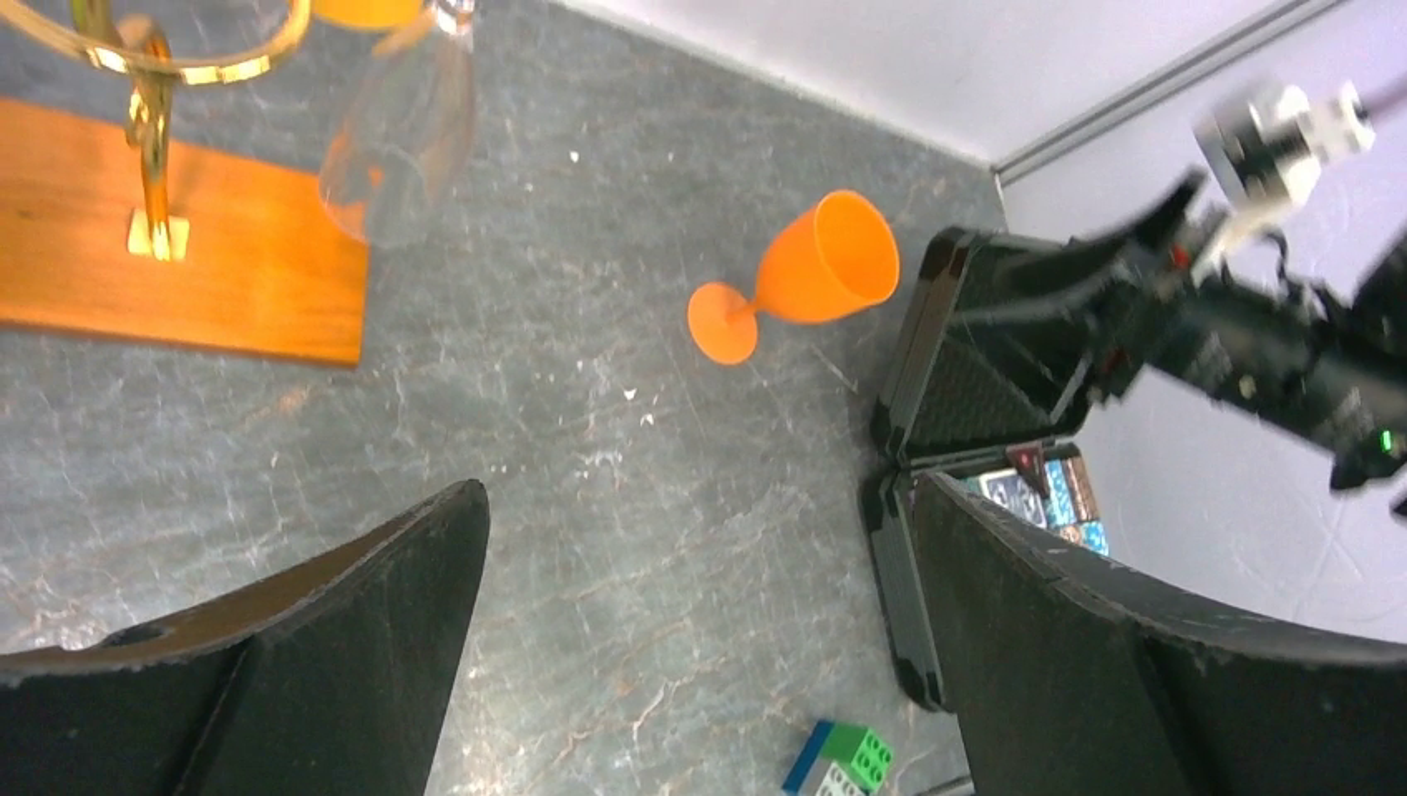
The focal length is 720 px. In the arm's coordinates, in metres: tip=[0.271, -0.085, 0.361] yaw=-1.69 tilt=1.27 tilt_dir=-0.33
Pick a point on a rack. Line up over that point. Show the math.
Rack: pixel (158, 249)
Spot straight below the gripper: (388, 592)
Error right in the picture ≈ -0.146 m
Error up in the picture ≈ 0.176 m
Picture right, in the arm's axes = (cos(yaw), sin(yaw)) = (cos(-1.69), sin(-1.69)) = (-0.119, -0.993)
Picture up, in the arm's axes = (-sin(yaw), cos(yaw)) = (0.993, -0.119)
Move = error right × picture right + error up × picture up = -0.146 × (-0.119, -0.993) + 0.176 × (0.993, -0.119) = (0.192, 0.124) m
Target = tip + move = (0.271, -0.085) + (0.192, 0.124) = (0.463, 0.039) m
Distance to move = √(0.192² + 0.124²) = 0.229 m
Lined up already (within 0.02 m)? 0.229 ≥ 0.02, so no
